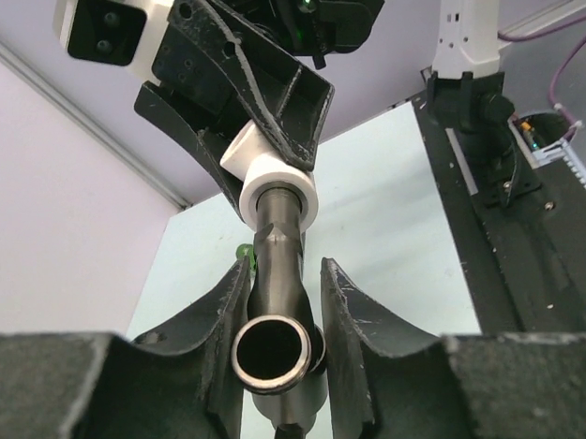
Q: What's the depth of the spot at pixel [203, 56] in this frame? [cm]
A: Roughly 22.2 centimetres.
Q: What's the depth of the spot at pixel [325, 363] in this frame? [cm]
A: Roughly 11.7 centimetres.
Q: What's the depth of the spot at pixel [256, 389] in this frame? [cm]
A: Roughly 9.5 centimetres.
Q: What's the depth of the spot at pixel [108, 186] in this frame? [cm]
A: Roughly 88.5 centimetres.
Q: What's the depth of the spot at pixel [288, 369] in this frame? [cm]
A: Roughly 10.1 centimetres.
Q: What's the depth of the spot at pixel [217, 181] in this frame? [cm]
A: Roughly 21.0 centimetres.
